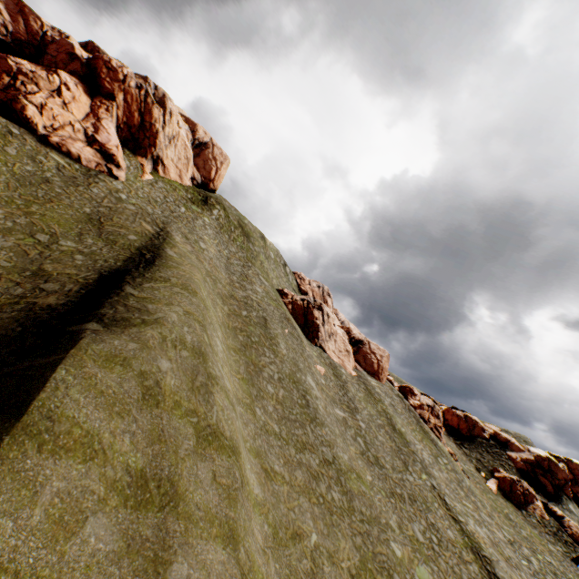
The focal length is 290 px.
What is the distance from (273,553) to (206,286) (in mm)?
19807

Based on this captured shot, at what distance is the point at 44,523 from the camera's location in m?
7.70

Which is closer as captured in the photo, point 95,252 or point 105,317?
point 105,317

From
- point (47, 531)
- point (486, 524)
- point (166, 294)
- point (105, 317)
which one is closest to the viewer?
point (47, 531)

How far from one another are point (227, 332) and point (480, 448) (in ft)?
192

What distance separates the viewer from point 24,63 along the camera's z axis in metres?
31.1

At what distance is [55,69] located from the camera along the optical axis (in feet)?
111

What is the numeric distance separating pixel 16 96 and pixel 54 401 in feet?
114

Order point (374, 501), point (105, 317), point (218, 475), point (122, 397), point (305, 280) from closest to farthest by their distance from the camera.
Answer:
point (122, 397)
point (218, 475)
point (105, 317)
point (374, 501)
point (305, 280)

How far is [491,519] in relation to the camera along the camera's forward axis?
36.5 metres

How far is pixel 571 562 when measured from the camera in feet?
130

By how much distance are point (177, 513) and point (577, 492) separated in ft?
275

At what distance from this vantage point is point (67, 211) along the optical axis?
2525cm

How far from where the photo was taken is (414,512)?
2698 cm

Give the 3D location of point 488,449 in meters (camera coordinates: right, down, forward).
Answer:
(38.68, 31.06, 56.61)

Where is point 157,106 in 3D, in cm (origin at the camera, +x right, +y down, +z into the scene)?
(-1889, -2617, 4157)

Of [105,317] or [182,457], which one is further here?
[105,317]

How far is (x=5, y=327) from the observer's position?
1389cm

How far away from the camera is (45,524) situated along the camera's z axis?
771cm

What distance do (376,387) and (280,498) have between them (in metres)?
32.9

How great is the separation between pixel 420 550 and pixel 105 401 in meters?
27.2

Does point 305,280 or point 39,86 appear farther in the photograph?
point 305,280

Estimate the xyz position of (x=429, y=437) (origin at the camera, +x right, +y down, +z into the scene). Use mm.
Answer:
(20726, 21933, 43182)
